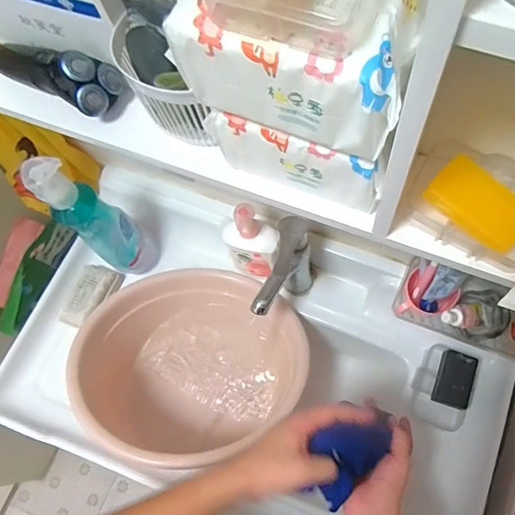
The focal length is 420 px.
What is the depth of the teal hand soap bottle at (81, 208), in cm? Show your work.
Opposite edges: (26, 160), (152, 269)
Real size: about 26.4 cm
Apparent size = sqrt((152 - 26)^2 + (269 - 160)^2) = 167 px
Distance = focal length * real size / apparent size = 420 * 26.4 / 167 = 66.4 cm
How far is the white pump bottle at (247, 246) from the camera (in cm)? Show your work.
Opposite edges: (262, 221), (238, 271)
Real size: about 9.1 cm
Apparent size = sqrt((262 - 238)^2 + (271 - 221)^2) = 55 px
Distance = focal length * real size / apparent size = 420 * 9.1 / 55 = 69.5 cm
